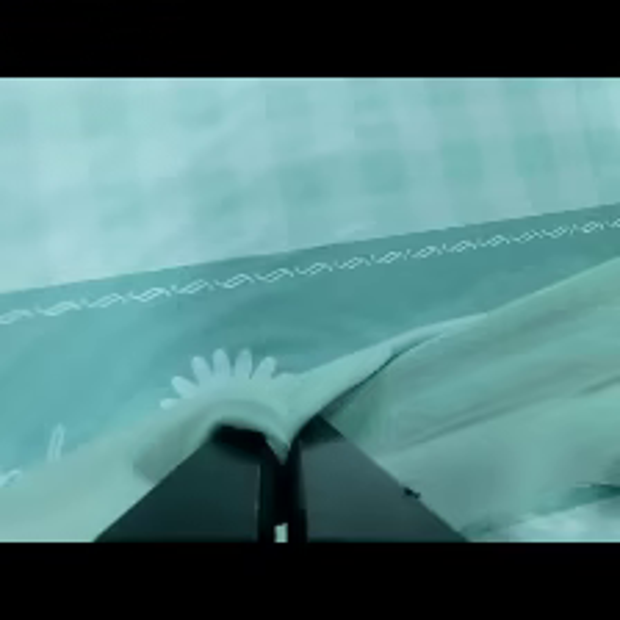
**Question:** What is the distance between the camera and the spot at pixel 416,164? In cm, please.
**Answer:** 58.1

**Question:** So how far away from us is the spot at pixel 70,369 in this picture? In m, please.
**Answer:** 0.491

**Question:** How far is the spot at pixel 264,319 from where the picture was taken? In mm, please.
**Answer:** 529

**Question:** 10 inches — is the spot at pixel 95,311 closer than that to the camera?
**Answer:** no

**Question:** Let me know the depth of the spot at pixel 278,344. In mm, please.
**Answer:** 529

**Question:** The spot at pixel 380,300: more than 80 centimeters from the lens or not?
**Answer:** no

